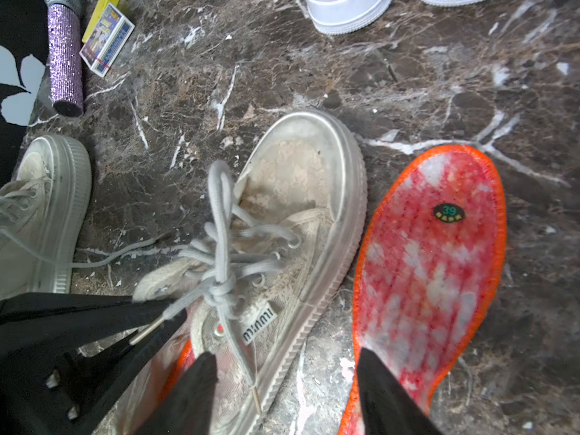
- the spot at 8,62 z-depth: 46.1 centimetres
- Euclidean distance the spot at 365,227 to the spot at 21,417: 20.1 centimetres
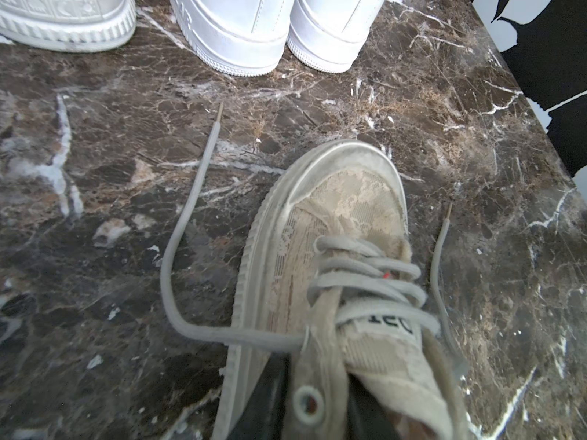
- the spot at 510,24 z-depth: 45.5 centimetres
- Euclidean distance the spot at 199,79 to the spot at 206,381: 18.6 centimetres
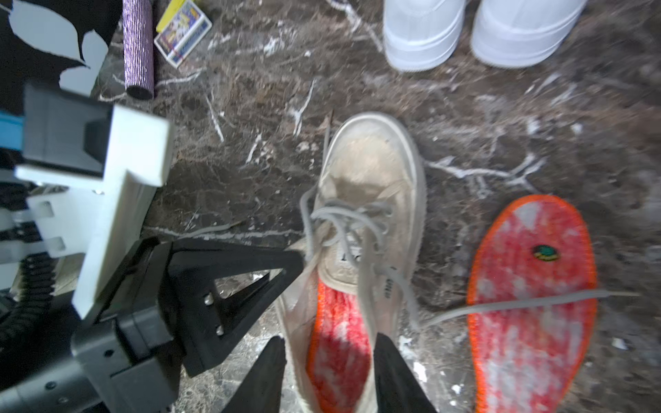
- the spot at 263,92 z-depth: 31.5 centimetres
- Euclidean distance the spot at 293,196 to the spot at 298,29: 21.9 centimetres
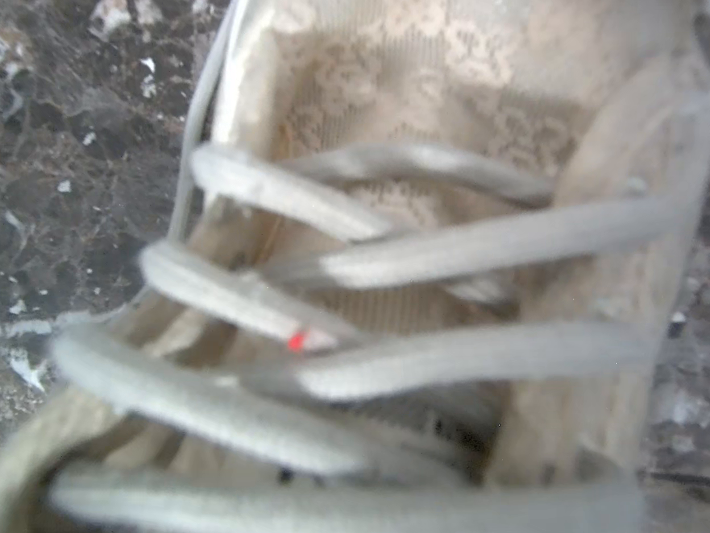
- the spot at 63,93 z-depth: 13.3 centimetres
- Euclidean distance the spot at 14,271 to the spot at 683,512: 23.1 centimetres
